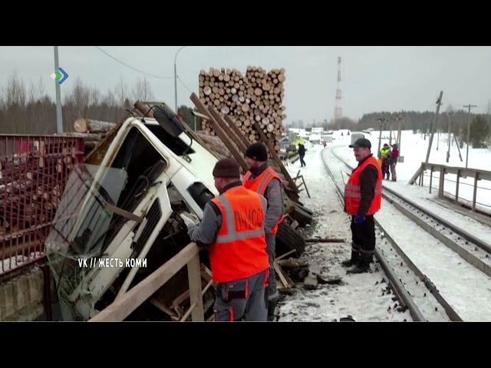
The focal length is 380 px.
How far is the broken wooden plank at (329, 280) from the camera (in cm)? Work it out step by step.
Opposite edges: (317, 279), (342, 281)
True size: about 38.1 cm
Apparent size = sqrt((342 - 317)^2 + (281 - 279)^2) = 25 px
Distance from the camera = focal length * true size / apparent size = 380 * 38.1 / 25 = 579.1 cm
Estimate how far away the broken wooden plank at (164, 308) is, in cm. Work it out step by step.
Opposite edges: (151, 298), (179, 320)
True size: about 39.9 cm
Apparent size = sqrt((179 - 151)^2 + (320 - 298)^2) = 36 px
Distance from the camera = focal length * true size / apparent size = 380 * 39.9 / 36 = 421.2 cm
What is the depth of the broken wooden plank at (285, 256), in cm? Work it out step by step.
Opposite edges: (275, 260), (296, 250)
True size: about 35.3 cm
Apparent size = sqrt((296 - 275)^2 + (260 - 250)^2) = 23 px
Distance from the camera = focal length * true size / apparent size = 380 * 35.3 / 23 = 583.2 cm
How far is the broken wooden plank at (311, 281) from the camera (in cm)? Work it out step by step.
Opposite edges: (311, 273), (311, 289)
True size: about 23.8 cm
Apparent size = 289 - 273 = 16 px
Distance from the camera = focal length * true size / apparent size = 380 * 23.8 / 16 = 565.2 cm
